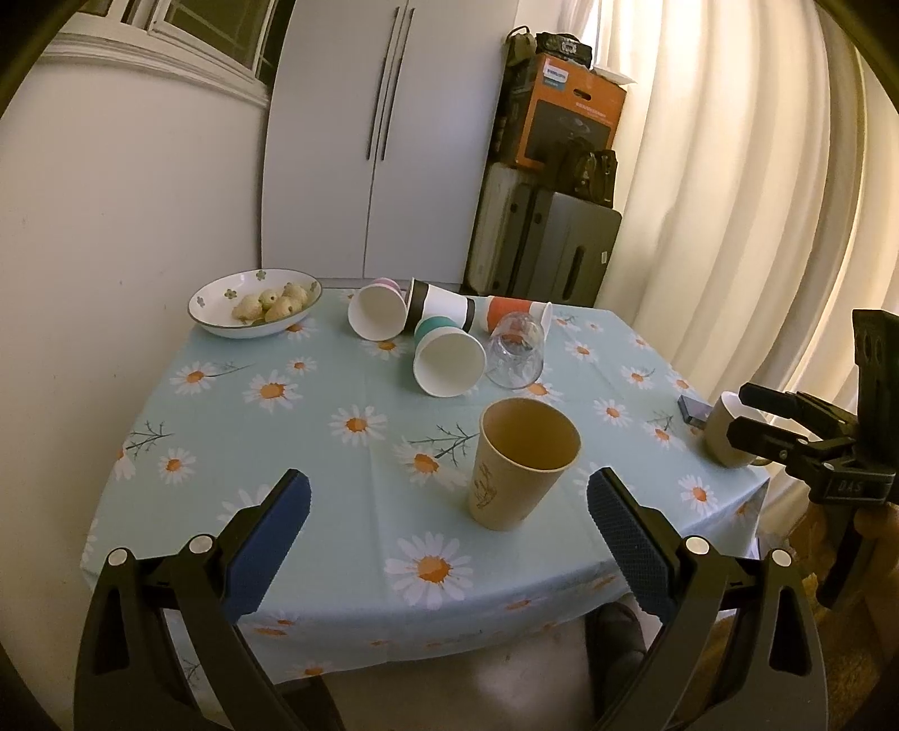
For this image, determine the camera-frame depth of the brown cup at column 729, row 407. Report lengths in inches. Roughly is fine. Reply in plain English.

The brown cup at column 729, row 407 is at a depth of 14in.

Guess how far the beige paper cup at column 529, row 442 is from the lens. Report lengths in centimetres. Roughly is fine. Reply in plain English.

From where the picture was taken, the beige paper cup at column 529, row 442 is about 26cm away.

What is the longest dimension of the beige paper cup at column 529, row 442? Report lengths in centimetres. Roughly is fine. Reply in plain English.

The actual length of the beige paper cup at column 529, row 442 is close to 10cm.

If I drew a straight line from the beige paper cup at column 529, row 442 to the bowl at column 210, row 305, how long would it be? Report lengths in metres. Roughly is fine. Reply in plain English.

As the crow flies, the beige paper cup at column 529, row 442 to the bowl at column 210, row 305 is 0.48m.

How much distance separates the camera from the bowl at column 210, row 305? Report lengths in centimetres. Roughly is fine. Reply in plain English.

The distance between the lens and the bowl at column 210, row 305 is 43cm.

